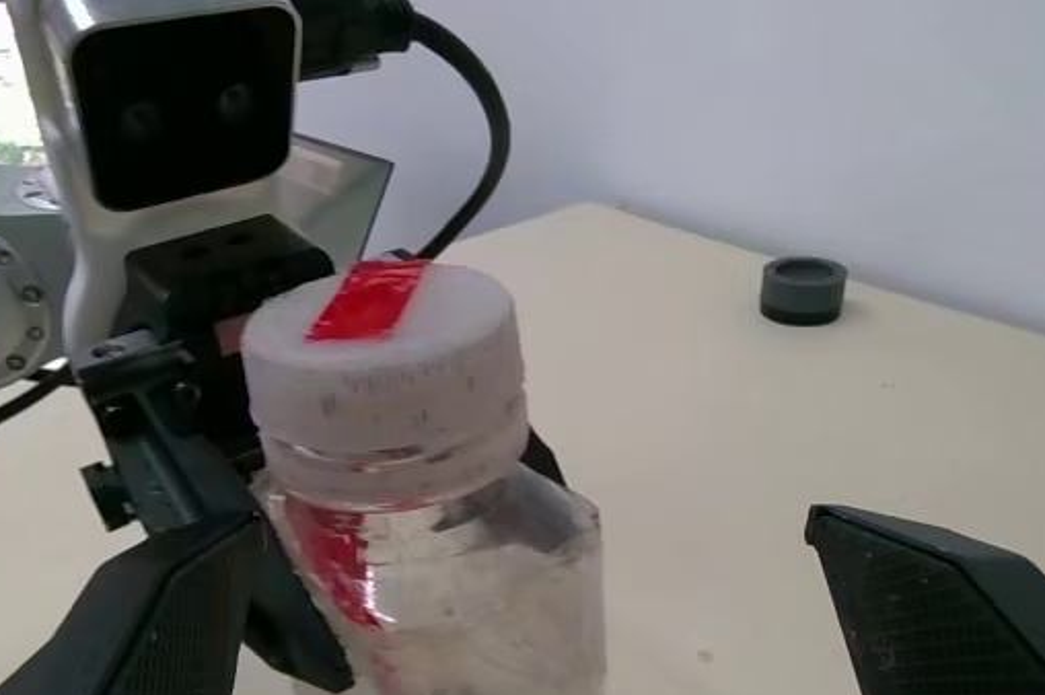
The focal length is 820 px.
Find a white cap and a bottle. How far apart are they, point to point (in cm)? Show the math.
White cap: at (428, 387), depth ≈ 11.5 cm
Bottle: at (422, 628), depth ≈ 12.7 cm
Difference in the image plane ≈ 3.6 cm
Depth difference = 12.7 - 11.5 = 1.2 cm
Straight-line distance = √(difference in the image plane² + depth difference²) = √(3.6² + 1.2²) = 3.8 cm
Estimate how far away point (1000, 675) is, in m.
0.068
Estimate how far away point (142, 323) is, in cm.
19.2
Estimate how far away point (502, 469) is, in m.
0.129
